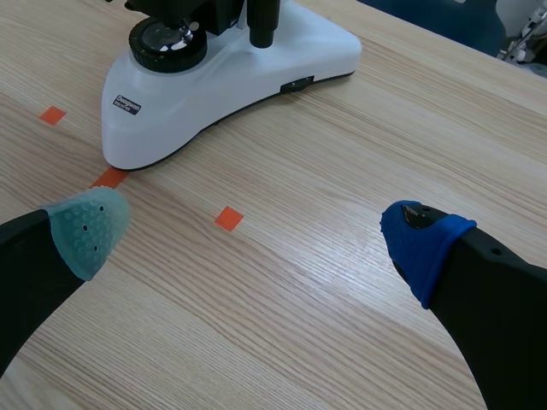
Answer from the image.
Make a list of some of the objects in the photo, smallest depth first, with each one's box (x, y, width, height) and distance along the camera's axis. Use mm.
white microscope: [102, 0, 260, 170], 283 mm
orange tape piece: [215, 207, 29, 24], 301 mm
orange tape piece: [91, 167, 39, 22], 309 mm
orange tape piece: [39, 106, 27, 20], 337 mm

